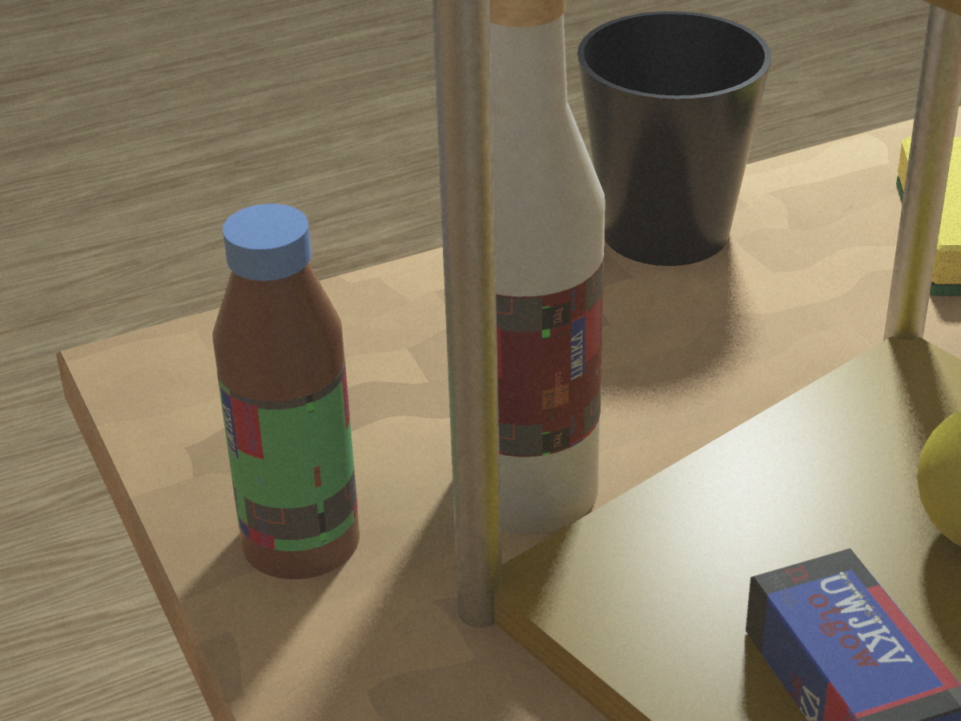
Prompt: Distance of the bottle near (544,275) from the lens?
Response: Somewhere near 631 millimetres.

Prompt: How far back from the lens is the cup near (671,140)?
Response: Estimated at 804 millimetres.

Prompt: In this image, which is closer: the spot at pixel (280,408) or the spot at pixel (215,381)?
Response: The spot at pixel (280,408) is the nearer one.

